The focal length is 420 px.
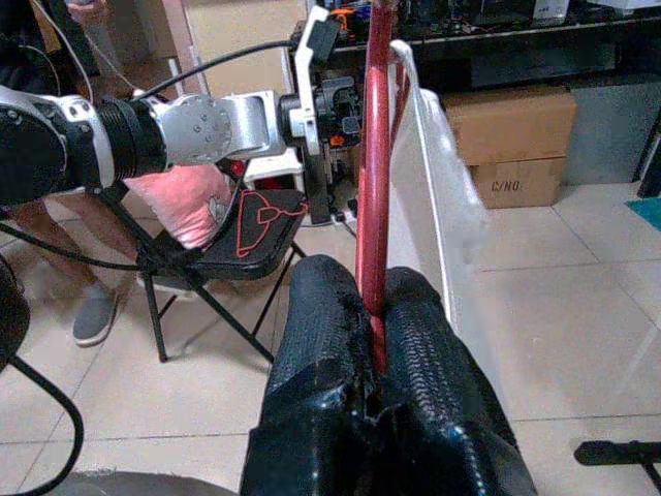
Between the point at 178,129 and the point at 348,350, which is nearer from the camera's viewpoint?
the point at 348,350

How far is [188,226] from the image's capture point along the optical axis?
949 millimetres

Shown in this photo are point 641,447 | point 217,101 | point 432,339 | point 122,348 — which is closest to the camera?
point 432,339

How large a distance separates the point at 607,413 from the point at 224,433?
0.878 meters

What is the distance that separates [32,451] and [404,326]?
4.229ft

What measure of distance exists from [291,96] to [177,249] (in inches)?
26.42

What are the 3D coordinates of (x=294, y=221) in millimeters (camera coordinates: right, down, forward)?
(-90, -51, 1036)

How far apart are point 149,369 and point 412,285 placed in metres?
1.261

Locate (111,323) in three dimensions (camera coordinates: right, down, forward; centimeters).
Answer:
(-70.6, 26.2, 133.6)

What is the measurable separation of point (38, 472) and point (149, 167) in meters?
1.010

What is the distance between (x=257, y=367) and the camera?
113.5cm

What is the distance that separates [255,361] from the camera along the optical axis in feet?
3.783

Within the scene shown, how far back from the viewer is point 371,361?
0.068 meters

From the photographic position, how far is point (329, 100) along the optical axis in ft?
1.274

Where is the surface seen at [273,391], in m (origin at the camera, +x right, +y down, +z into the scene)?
(-0.009, 0.023, 0.064)

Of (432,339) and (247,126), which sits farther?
(247,126)

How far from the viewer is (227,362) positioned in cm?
116.0

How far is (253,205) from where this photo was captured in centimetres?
108.7

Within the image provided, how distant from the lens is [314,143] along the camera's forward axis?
395mm

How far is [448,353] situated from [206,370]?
1188 millimetres

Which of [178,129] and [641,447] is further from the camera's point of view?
[641,447]

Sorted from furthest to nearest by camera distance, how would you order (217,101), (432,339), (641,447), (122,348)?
(122,348), (641,447), (217,101), (432,339)

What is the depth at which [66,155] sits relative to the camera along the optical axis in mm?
286
